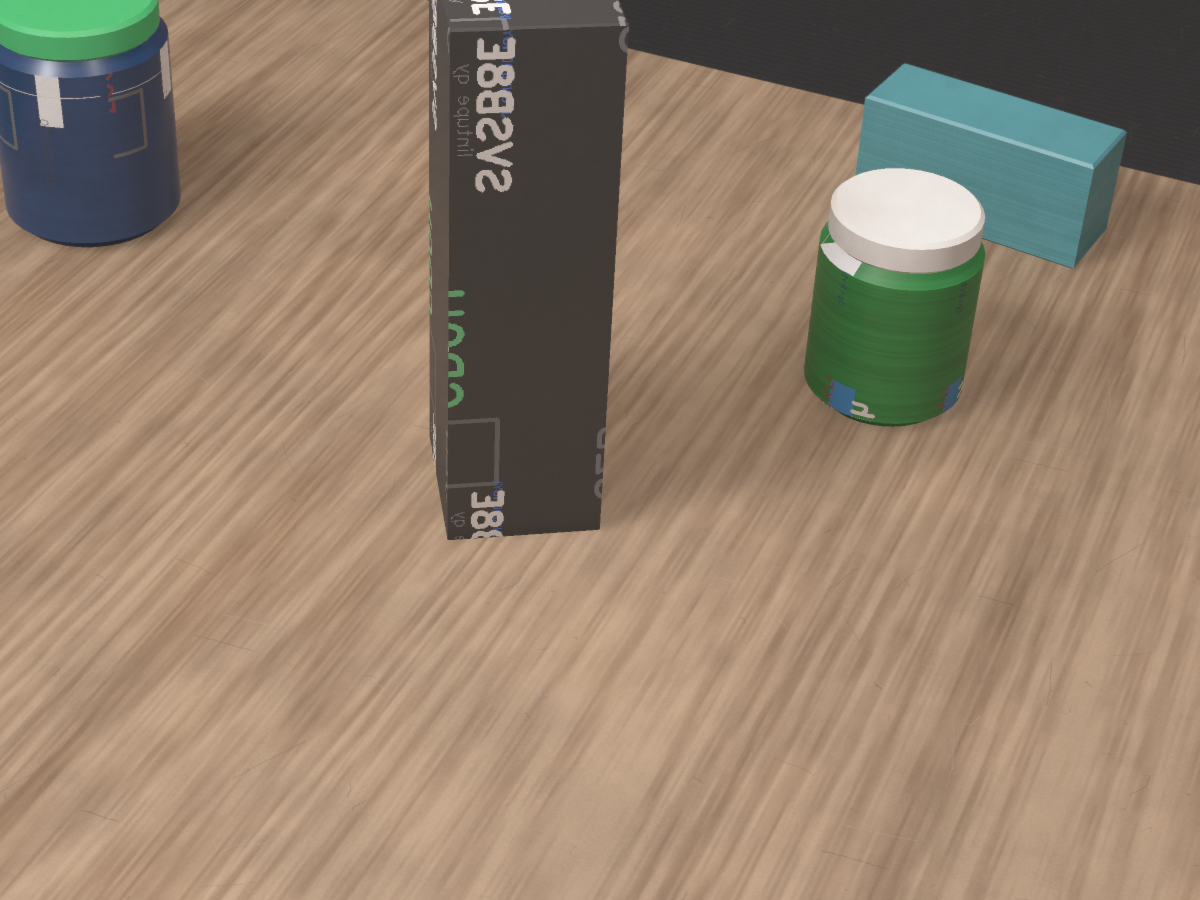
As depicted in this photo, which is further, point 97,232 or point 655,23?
point 655,23

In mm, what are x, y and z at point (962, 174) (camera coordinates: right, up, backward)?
(176, 134, -1083)

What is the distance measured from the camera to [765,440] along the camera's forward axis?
0.957 meters

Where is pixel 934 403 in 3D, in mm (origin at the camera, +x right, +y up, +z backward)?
(144, 20, -961)

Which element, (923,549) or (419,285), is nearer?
(923,549)

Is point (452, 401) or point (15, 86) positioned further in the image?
point (15, 86)

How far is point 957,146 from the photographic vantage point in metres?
1.077

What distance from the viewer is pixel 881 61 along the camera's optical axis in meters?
2.659

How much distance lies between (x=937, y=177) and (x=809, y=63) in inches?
68.06

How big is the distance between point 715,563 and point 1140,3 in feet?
6.954

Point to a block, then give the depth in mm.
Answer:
[999,158], 1068 mm

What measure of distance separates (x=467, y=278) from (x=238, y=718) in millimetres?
180

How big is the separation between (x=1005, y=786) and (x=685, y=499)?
193mm

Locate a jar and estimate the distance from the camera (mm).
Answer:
(895, 297), 922 mm

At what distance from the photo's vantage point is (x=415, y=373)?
38.78 inches

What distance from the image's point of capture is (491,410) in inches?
33.76

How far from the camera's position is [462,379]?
84.6 centimetres

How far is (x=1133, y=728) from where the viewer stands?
825 mm

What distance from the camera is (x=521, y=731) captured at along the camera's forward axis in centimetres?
80.9
